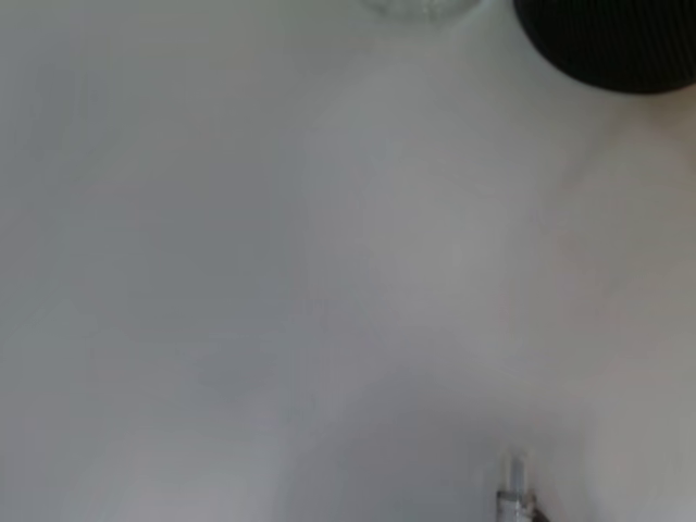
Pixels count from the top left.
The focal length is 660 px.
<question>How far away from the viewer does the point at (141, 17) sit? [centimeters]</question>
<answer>Approximately 23.3 cm.</answer>
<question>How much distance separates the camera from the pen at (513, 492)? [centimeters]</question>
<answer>Looks like 19.2 cm.</answer>
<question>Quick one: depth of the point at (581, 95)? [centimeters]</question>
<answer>That's 22.0 cm.</answer>
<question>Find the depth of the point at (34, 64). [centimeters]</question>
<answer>Estimated at 23.1 cm.</answer>
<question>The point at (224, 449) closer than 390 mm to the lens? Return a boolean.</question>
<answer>True</answer>
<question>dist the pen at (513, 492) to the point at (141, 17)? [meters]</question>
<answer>0.199 m</answer>
